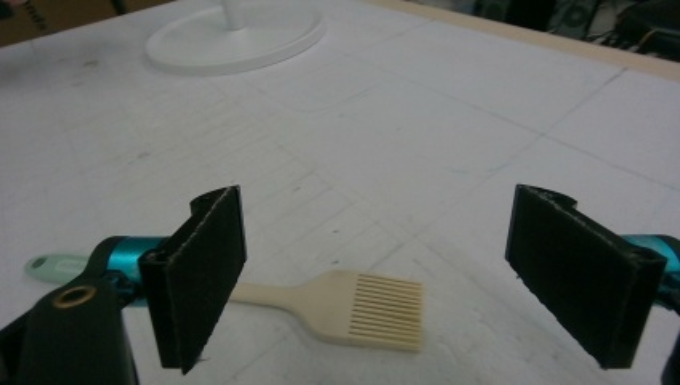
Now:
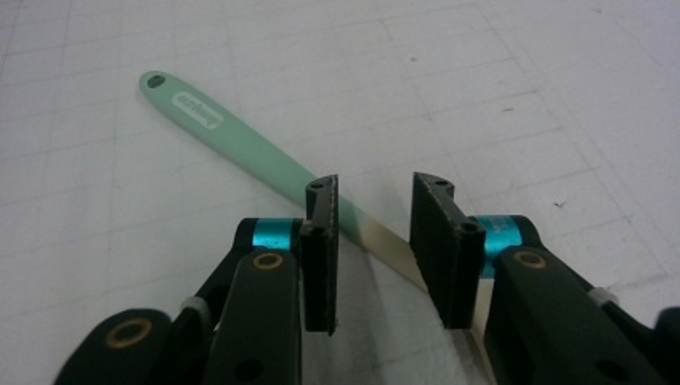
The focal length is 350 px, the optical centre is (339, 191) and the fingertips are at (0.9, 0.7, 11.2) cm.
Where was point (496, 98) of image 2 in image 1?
[288, 185]
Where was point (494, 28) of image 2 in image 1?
[281, 145]
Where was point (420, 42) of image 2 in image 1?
[235, 169]
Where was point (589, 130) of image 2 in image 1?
[347, 182]
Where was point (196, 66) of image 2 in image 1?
[73, 241]
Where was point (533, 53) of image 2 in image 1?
[307, 151]
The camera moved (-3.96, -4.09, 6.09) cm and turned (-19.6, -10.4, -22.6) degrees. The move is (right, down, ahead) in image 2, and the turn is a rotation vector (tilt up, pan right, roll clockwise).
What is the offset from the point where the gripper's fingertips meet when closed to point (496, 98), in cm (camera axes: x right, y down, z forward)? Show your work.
Match in image 1: (288, 185)
Lens distortion: small
Corrected for the turn = (288, 185) rotated by (19.6, 10.4, 22.6) degrees = (381, 55)
Parallax in x = 381 - 496 = -115 px
Pixels from centre = 381 - 339 = 42 px
Depth = (focal length * move right - pixels from centre * move ahead) / parallax = (350 * (-3.96) - 42 * 6.09) / (-115) = (-1386 - 255.78) / (-115) = -1641.78 / (-115) = 14.3 cm
Right of the camera = (x - centre x) * depth / focal length = (496 - 339) * 14.3 / 350 = 6.4 cm
Down from the camera = (y - centre y) * depth / focal length = (98 - 191) * 14.3 / 350 = -3.8 cm
From the fingertips = (right, down, depth) - fingertips = (6.4, -3.8, 14.3) - (0.9, 0.7, 11.2) = (5.5, -4.5, 3.1) cm
Is that point where the fingertips would close? no
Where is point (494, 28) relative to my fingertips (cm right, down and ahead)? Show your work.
Match in image 1: (281, 145)
Lens distortion: small
Corrected for the turn = (281, 145) rotated by (19.6, 10.4, 22.6) degrees = (391, 7)
Parallax in x = 391 - 494 = -103 px
Pixels from centre = 391 - 339 = 52 px
Depth = (focal length * move right - pixels from centre * move ahead) / parallax = (350 * (-3.96) - 52 * 6.09) / (-103) = (-1386 - 316.68) / (-103) = -1702.68 / (-103) = 16.5 cm
Right of the camera ~ 7.4 cm
Down from the camera ~ -7.9 cm
From the fingertips = (right, down, depth) - fingertips = (7.4, -7.9, 16.5) - (0.9, 0.7, 11.2) = (6.5, -8.6, 5.3) cm
Is that point where the fingertips would close? no
